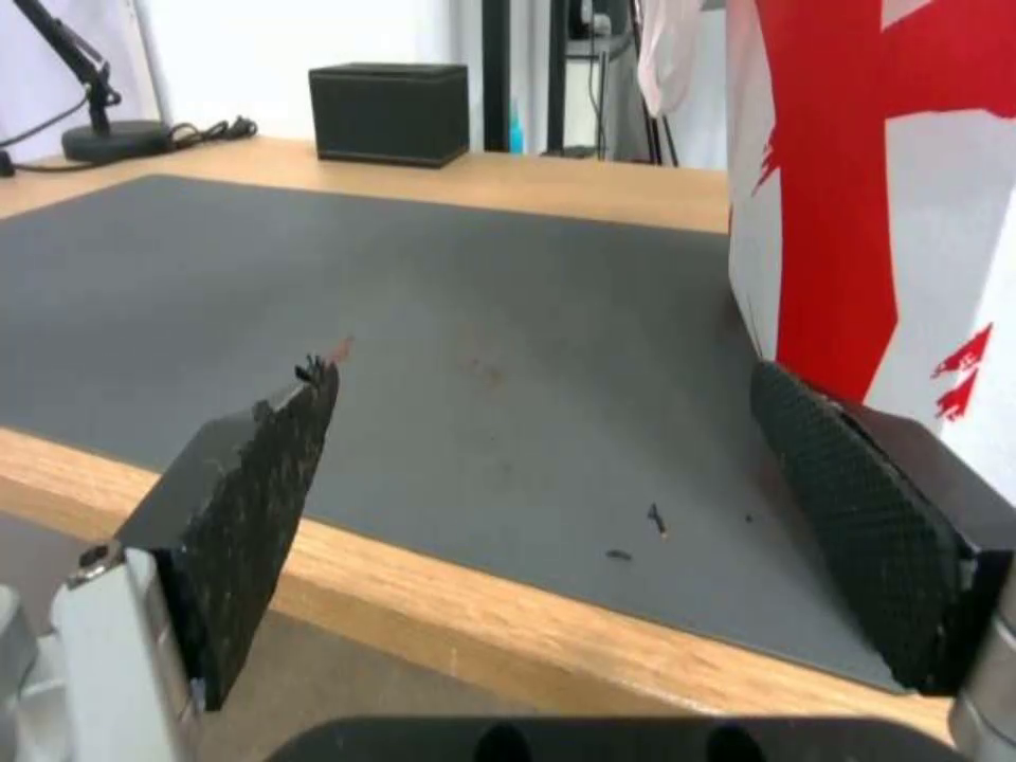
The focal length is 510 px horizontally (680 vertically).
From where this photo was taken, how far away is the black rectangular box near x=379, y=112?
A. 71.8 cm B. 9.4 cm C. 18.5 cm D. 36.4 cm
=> A
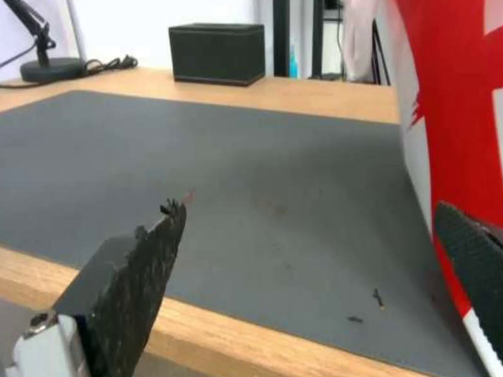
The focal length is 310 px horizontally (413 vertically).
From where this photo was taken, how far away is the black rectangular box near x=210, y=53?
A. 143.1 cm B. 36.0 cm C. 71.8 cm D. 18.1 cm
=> C
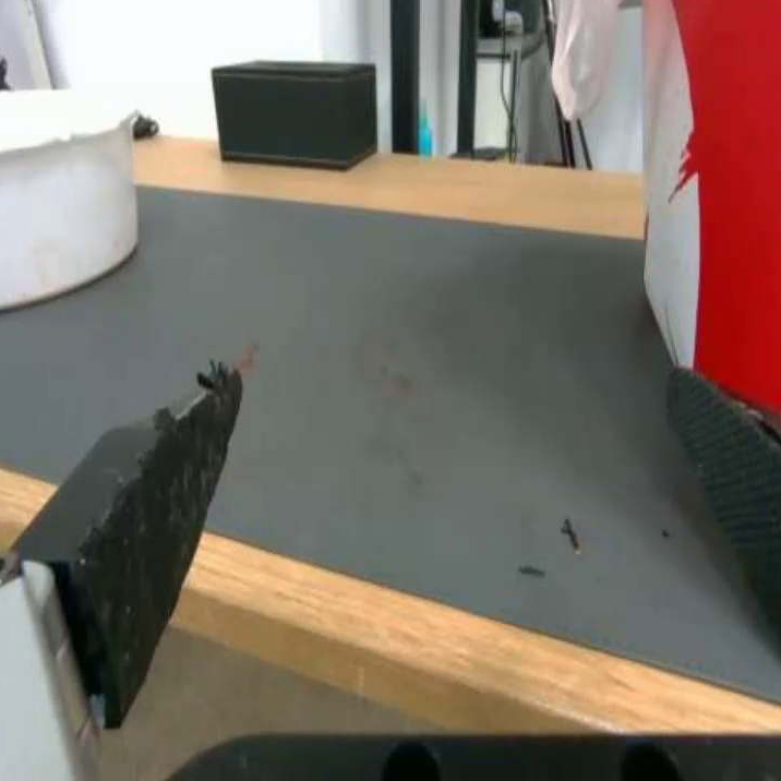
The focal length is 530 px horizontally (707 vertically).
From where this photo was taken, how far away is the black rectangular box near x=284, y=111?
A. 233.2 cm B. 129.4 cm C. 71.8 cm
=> C
